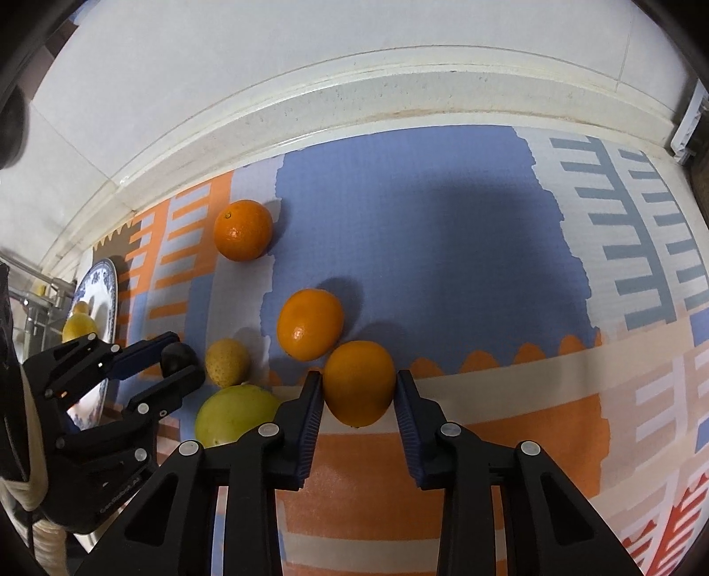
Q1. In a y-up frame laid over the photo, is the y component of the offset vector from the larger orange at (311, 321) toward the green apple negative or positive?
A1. negative

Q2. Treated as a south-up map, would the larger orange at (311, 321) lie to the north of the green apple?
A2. no

